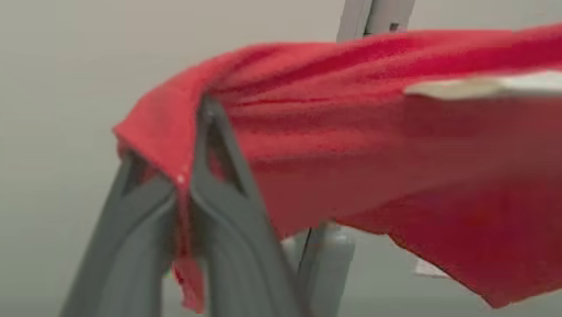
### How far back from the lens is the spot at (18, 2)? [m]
0.401 meters

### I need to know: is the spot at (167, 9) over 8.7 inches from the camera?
yep

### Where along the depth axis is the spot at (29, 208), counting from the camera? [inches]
19.6 inches

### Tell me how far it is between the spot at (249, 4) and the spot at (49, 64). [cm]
18.0 centimeters

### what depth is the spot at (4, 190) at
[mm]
480 millimeters

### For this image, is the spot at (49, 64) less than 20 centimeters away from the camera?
nope

